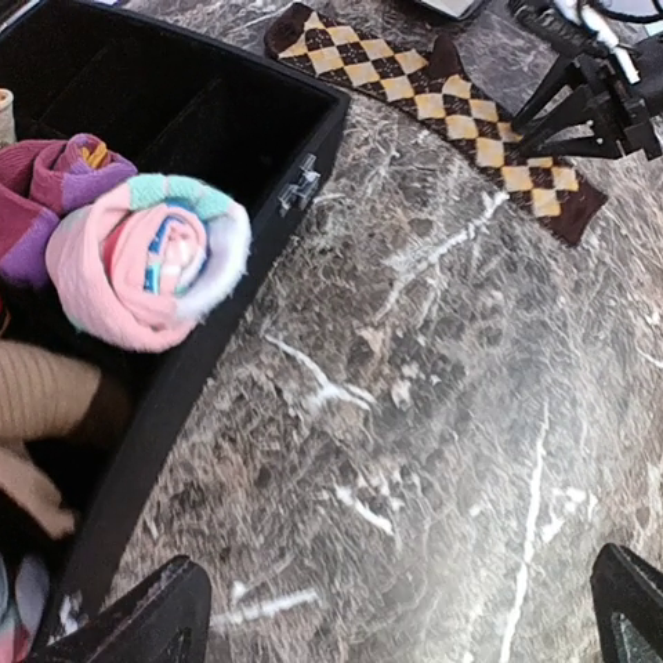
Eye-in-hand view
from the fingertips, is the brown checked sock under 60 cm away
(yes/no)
Yes
